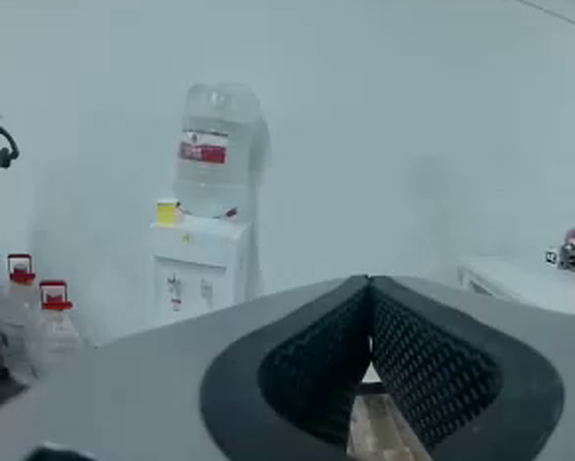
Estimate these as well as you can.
Query: Find the depth of the surface at [268, 46].
Result: 110.5 cm
Query: Does this frame include the dispenser? True or false?
Result: true
Query: Which is nearer to the camera, would you say: the surface at [321, 65] or the surface at [483, 335]?
Result: the surface at [483, 335]
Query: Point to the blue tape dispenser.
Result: blue tape dispenser not visible
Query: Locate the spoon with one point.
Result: spoon not visible
